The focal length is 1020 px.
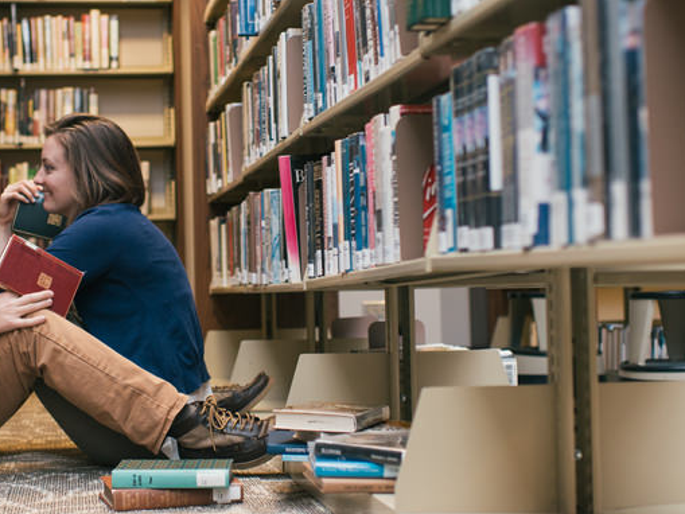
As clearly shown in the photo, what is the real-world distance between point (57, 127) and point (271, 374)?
133 centimetres

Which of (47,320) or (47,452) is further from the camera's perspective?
(47,452)

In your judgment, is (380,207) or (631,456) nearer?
(631,456)

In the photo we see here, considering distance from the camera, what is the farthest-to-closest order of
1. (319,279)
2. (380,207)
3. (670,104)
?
(319,279), (380,207), (670,104)

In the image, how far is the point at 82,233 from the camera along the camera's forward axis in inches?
91.5

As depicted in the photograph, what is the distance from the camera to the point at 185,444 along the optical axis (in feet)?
6.70

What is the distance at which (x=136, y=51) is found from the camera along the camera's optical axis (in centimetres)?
541

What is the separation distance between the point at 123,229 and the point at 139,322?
225 mm

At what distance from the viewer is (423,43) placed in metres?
1.61

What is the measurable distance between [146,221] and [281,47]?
66 cm

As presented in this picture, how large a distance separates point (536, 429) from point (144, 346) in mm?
1153

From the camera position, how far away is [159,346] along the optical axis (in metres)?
2.38

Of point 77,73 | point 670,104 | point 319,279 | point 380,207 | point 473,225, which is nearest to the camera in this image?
point 670,104

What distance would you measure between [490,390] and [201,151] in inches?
127

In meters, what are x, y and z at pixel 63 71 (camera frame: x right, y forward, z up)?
(-1.42, 5.07, 0.95)

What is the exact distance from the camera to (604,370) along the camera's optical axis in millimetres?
3744

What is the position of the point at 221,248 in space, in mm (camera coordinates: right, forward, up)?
(-504, 4198, 36)

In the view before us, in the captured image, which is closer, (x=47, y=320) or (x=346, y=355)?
(x=47, y=320)

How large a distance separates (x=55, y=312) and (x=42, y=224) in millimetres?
670

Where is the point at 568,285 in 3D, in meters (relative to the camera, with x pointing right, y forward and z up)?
(0.32, 1.49, -0.04)

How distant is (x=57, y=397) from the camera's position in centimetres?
221

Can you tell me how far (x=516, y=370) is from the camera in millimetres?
3333

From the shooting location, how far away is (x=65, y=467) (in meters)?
2.33
